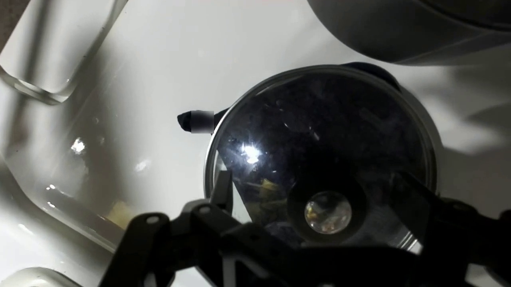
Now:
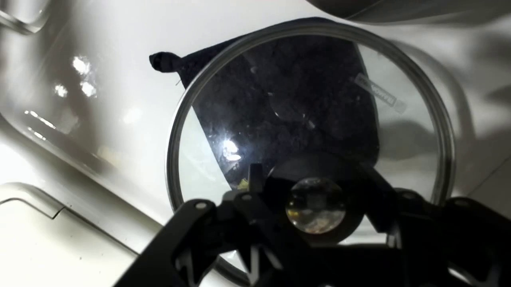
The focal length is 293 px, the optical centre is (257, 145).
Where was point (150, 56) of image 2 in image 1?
[178, 116]
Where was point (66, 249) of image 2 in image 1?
out of view
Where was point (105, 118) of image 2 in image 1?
[133, 186]
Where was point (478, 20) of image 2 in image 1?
out of view
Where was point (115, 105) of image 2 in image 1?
[144, 171]
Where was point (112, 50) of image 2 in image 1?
[141, 114]
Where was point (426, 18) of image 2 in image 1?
[477, 56]
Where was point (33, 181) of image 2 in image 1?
[51, 263]
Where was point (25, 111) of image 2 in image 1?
[48, 187]
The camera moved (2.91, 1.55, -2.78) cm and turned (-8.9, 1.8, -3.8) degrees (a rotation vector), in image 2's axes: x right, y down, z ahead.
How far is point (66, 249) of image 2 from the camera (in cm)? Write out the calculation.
Same point in image 1: out of view, so can't triangulate
Depth ~ 30.6 cm
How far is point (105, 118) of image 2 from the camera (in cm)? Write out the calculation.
Same point in image 1: (133, 186)
Lens distortion: small
Without the rotation = (133, 186) rotated by (8.9, -1.8, 3.8) degrees = (122, 132)
Shift in x = 122 - 105 = 17 px
Pixels from centre = 122 - 257 = -135 px
Depth = (focal length * move right - pixels from centre * move ahead) / shift = (293 * 2.91 - (-135) * (-2.78)) / 17 = (852.63 - 375.3) / 17 = 477.33 / 17 = 28.1 cm
